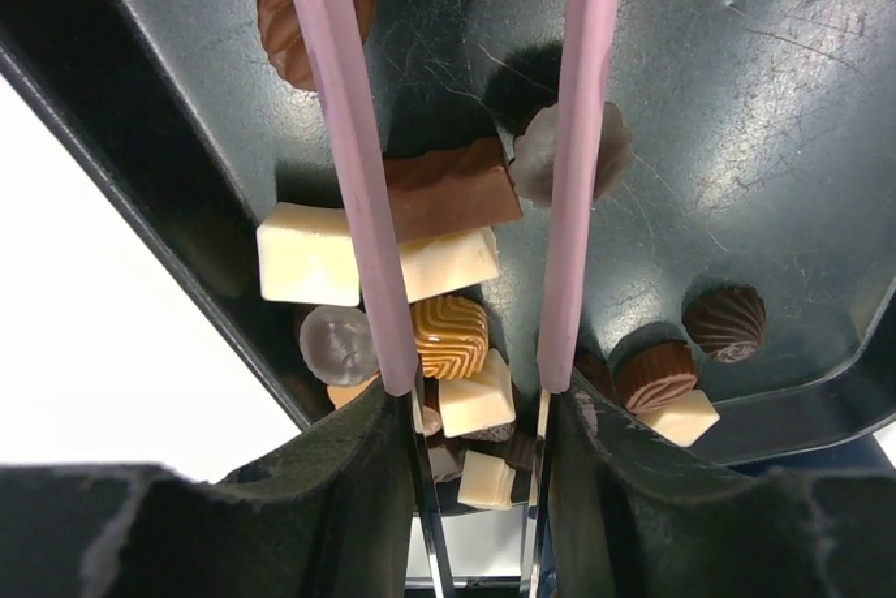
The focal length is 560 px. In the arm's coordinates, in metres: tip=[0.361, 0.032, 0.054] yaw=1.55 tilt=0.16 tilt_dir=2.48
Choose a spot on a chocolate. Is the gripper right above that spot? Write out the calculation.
Chocolate: at (726, 314)
Where the gripper would land: (469, 255)
Gap right in the picture ≈ 0.091 m
Gap up in the picture ≈ -0.029 m
Picture right, in the arm's axes = (cos(yaw), sin(yaw)) = (cos(1.55), sin(1.55)) = (0.021, 1.000)
Picture up, in the arm's axes = (-sin(yaw), cos(yaw)) = (-1.000, 0.021)
Move = gap right × picture right + gap up × picture up = 0.091 × (0.021, 1.000) + (-0.029) × (-1.000, 0.021) = (0.031, 0.090) m
Goal = tip + move = (0.361, 0.032) + (0.031, 0.090) = (0.392, 0.122) m
Length of the move = √(0.031² + 0.090²) = 0.095 m
Lined up (within 0.02 m)? 0.095 ≥ 0.02, so no
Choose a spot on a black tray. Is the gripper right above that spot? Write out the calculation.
Black tray: at (818, 93)
Where the gripper would land: (469, 255)
Gap right in the picture ≈ 0.095 m
Gap up in the picture ≈ 0.050 m
Picture right, in the arm's axes = (cos(yaw), sin(yaw)) = (cos(1.55), sin(1.55)) = (0.021, 1.000)
Picture up, in the arm's axes = (-sin(yaw), cos(yaw)) = (-1.000, 0.021)
Move = gap right × picture right + gap up × picture up = 0.095 × (0.021, 1.000) + 0.050 × (-1.000, 0.021) = (-0.048, 0.096) m
Goal = tip + move = (0.361, 0.032) + (-0.048, 0.096) = (0.313, 0.128) m
Length of the move = √((-0.048)² + 0.096²) = 0.107 m
Lined up (within 0.02 m)? 0.107 ≥ 0.02, so no
